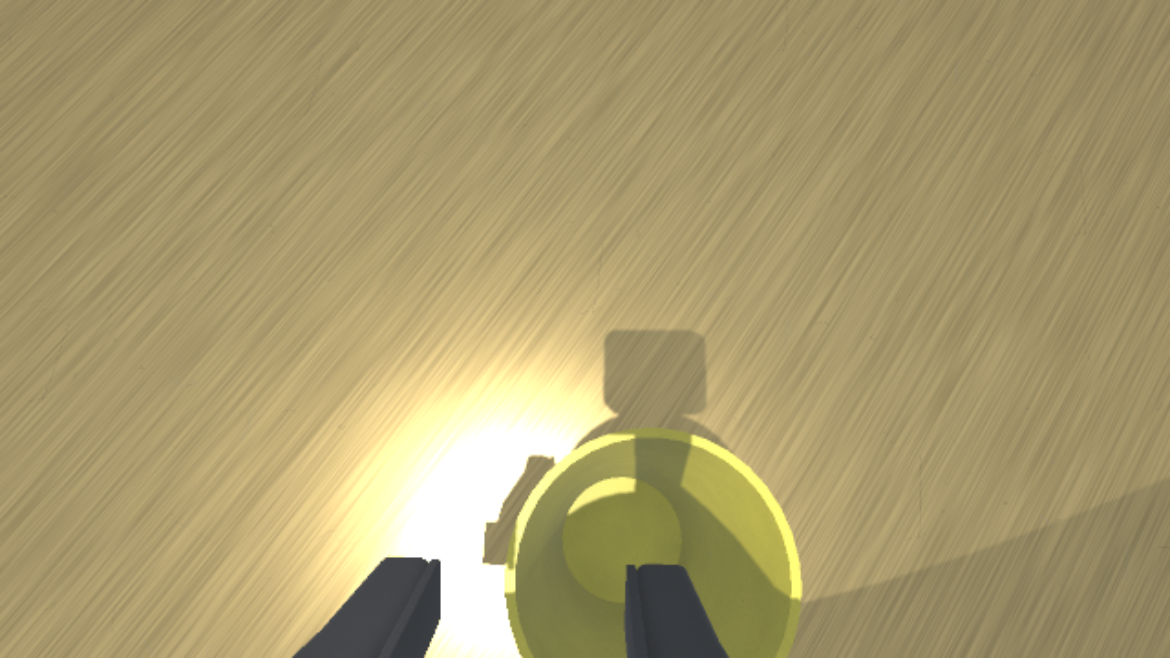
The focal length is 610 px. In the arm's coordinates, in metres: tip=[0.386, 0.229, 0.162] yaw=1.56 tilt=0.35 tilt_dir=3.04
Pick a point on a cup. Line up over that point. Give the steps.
Cup: at (649, 523)
Spot straight below the gripper: (550, 527)
Gap right in the image: about 0.045 m
Gap up in the image: about -0.001 m
Image right, in the arm's axes = (cos(yaw), sin(yaw)) = (cos(1.56), sin(1.56)) = (0.011, 1.000)
Image up, in the arm's axes = (-sin(yaw), cos(yaw)) = (-1.000, 0.011)
Move = gap right * image right + gap up * image up = 0.045 * (0.011, 1.000) + (-0.001) * (-1.000, 0.011) = (0.001, 0.045) m
Goal = tip + move = (0.386, 0.229) + (0.001, 0.045) = (0.387, 0.274) m
Distance to move = sqrt(0.001^2 + 0.045^2) = 0.045 m
Already lined up (within 0.02 m)? 0.045 >= 0.02, so no
